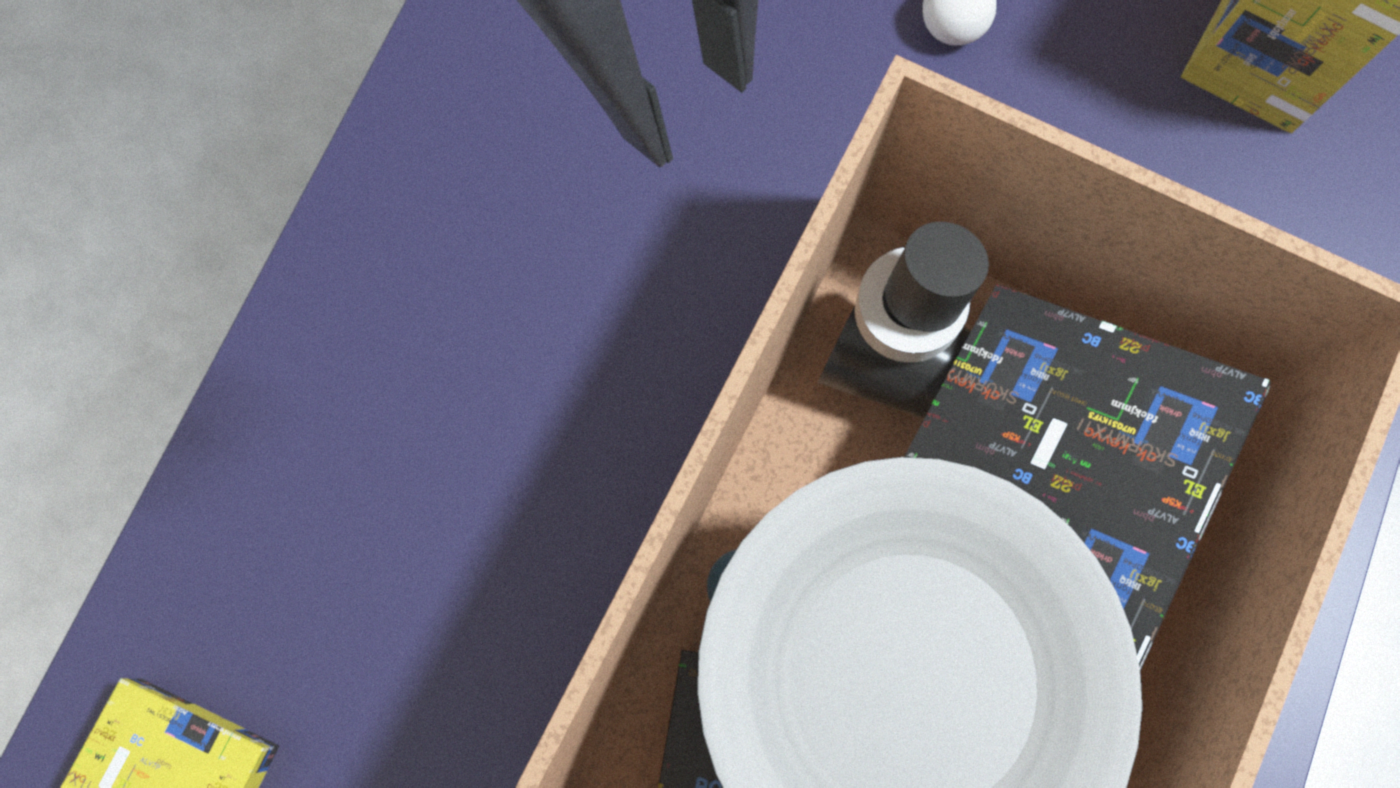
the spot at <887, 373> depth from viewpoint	63.7cm
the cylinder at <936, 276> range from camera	56.9cm
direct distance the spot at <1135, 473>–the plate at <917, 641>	13.5cm
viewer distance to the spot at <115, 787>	61.8cm
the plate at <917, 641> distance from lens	54.4cm
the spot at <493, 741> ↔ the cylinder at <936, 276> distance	33.6cm
